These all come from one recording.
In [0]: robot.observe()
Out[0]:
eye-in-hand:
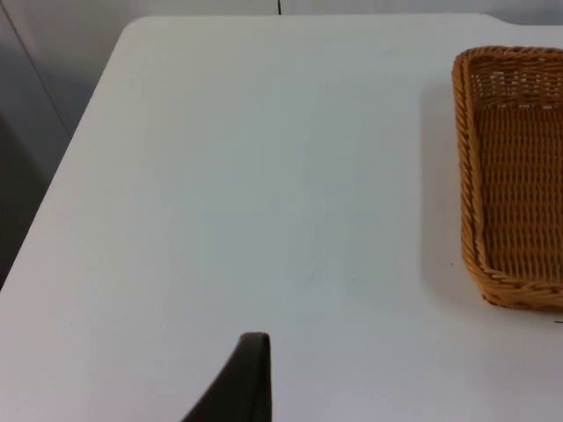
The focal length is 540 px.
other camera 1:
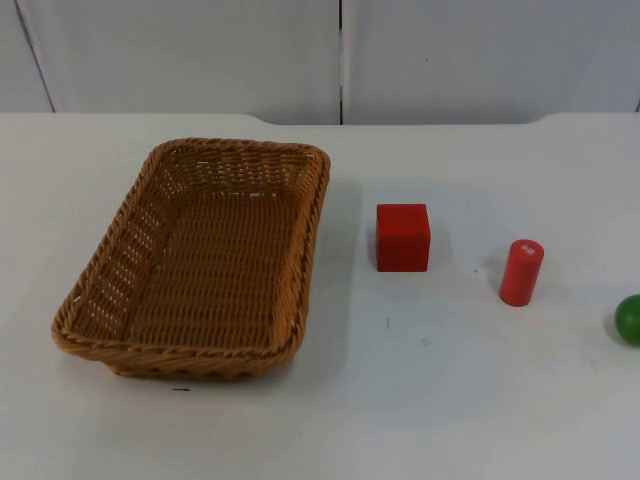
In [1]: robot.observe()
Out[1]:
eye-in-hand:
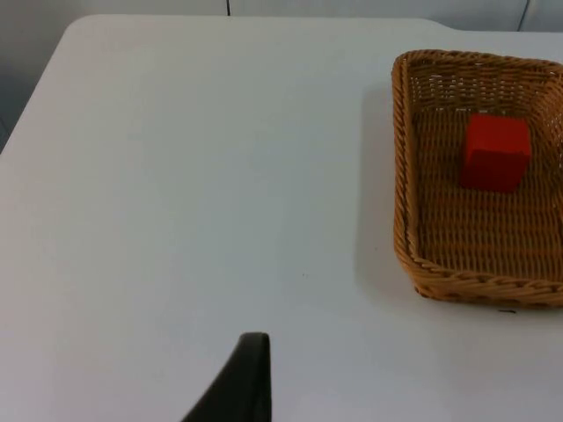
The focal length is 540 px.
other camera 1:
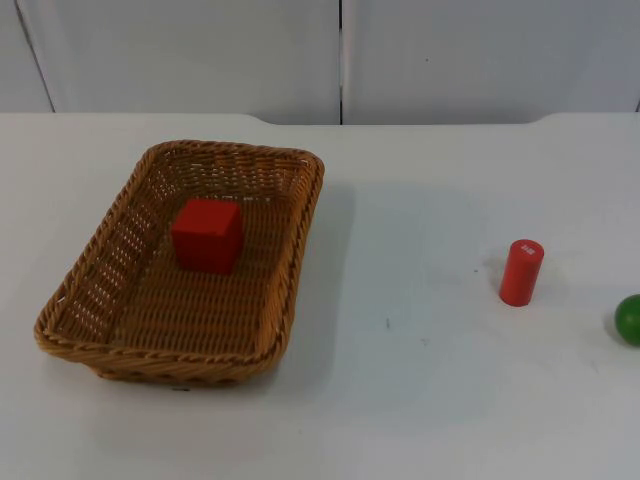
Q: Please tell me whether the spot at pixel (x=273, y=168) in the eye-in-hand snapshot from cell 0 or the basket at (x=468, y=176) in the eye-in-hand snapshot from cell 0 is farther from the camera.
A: the spot at pixel (x=273, y=168) in the eye-in-hand snapshot from cell 0
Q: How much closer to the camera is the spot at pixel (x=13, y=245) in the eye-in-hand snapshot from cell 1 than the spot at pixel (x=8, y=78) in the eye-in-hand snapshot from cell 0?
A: 0.410 meters
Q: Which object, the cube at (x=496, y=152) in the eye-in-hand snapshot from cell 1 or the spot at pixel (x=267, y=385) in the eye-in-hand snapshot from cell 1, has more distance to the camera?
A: the cube at (x=496, y=152) in the eye-in-hand snapshot from cell 1
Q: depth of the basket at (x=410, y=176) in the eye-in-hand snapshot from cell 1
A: 0.458 meters
